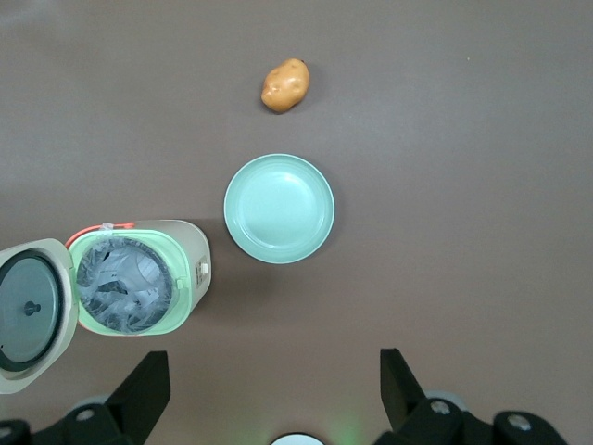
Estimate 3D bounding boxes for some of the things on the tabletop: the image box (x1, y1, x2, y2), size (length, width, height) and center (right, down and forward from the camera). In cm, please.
turquoise plate: [224, 154, 334, 264], [19.4, 19.3, 1.7], [-3.1, -2.4, 65.7] cm

